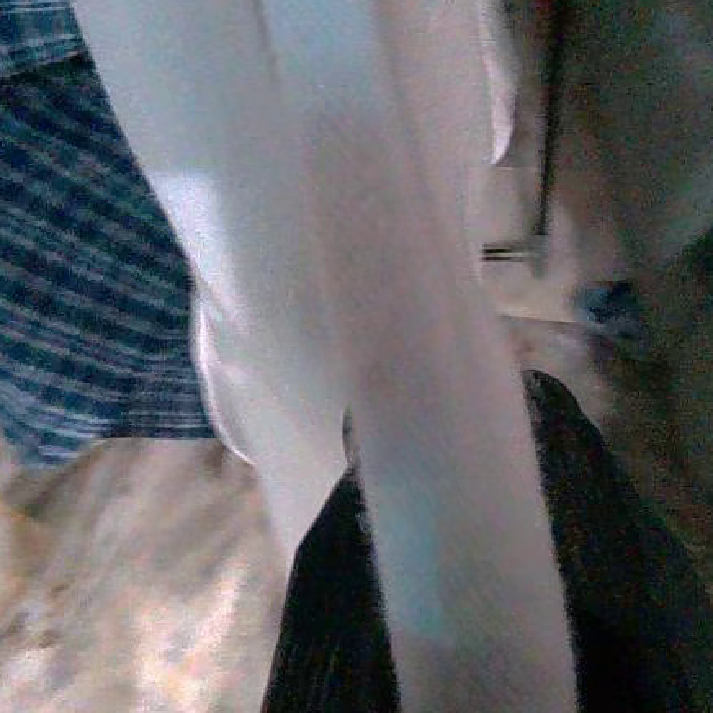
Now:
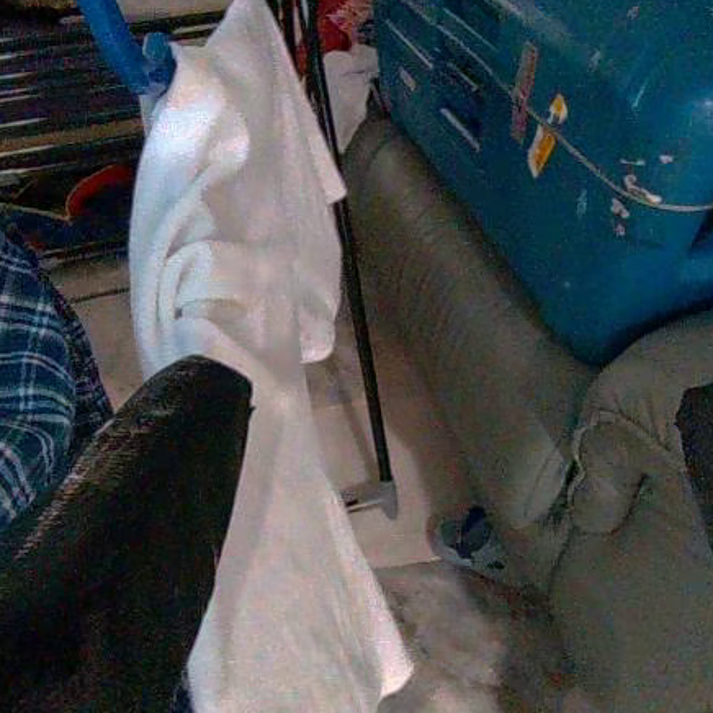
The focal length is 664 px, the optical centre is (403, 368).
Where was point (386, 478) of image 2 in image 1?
[541, 233]
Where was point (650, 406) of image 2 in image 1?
out of view
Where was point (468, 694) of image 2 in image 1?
hidden
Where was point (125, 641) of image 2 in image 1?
on the gripper
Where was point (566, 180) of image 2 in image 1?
out of view
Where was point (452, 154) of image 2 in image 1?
out of view
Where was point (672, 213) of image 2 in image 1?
out of view
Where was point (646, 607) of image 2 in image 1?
out of view
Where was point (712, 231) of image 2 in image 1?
out of view
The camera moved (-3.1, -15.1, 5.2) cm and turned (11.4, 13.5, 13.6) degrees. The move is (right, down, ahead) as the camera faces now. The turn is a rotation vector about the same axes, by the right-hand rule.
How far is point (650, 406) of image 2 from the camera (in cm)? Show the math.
Match in image 1: out of view, so can't triangulate
Estimated depth: about 42.6 cm
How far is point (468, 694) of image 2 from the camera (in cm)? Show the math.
Match in image 1: hidden, so can't triangulate
Estimated depth: about 72.0 cm
